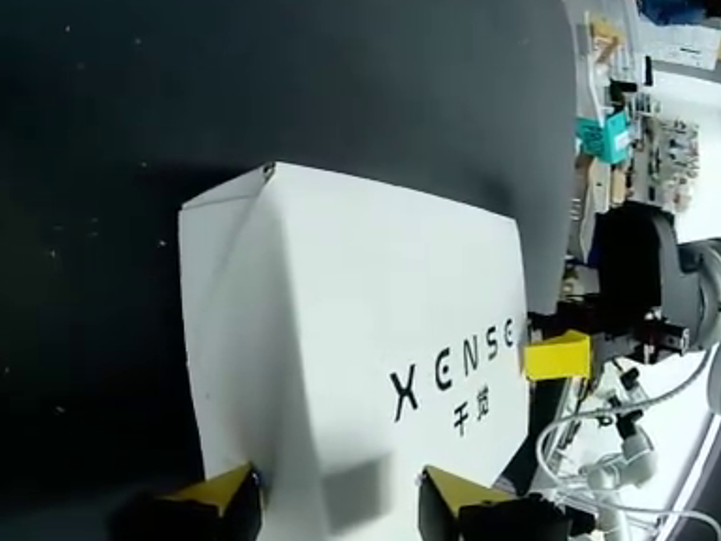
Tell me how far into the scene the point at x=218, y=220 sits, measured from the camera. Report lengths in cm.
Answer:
9.7
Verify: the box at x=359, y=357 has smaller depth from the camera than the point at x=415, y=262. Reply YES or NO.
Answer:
YES
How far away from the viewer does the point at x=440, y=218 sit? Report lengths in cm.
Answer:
14.2
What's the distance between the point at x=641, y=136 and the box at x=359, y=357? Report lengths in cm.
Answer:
535.6
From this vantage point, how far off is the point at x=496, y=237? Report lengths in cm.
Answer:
19.3
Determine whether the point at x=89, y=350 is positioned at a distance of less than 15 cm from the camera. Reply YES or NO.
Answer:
YES
